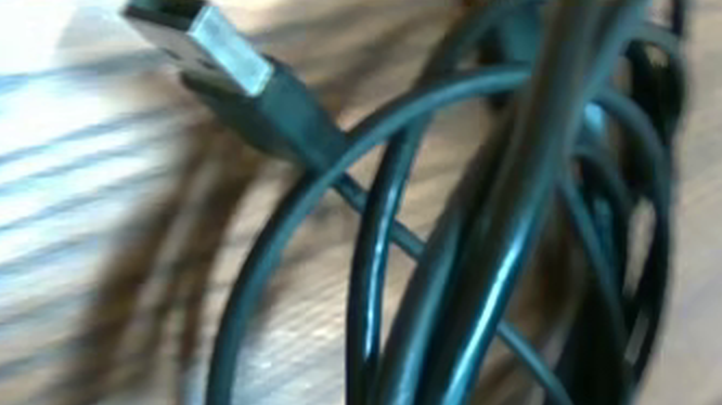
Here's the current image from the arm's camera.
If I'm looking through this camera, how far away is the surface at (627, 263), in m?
Roughly 0.159 meters.
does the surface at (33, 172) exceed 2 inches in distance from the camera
Yep.
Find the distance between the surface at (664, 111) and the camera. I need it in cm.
Depth: 16.2 centimeters.
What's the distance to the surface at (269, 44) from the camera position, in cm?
Maybe 11.1 centimeters.
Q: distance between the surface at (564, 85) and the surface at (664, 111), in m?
Roughly 0.094 meters in a straight line.
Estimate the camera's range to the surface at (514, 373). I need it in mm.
Maybe 161 millimeters.
